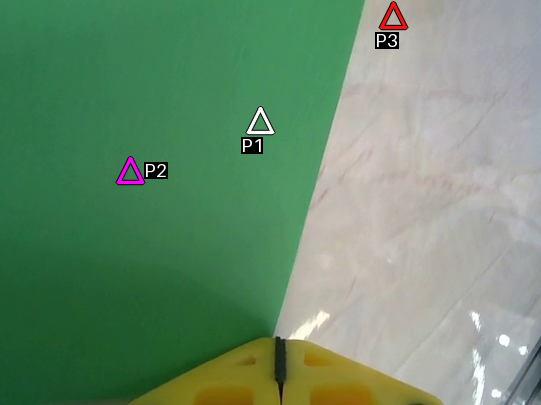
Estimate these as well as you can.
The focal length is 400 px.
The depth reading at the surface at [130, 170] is 0.066 m.
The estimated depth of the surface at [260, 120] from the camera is 0.081 m.
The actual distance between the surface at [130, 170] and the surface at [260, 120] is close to 0.028 m.
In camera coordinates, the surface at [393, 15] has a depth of 0.103 m.
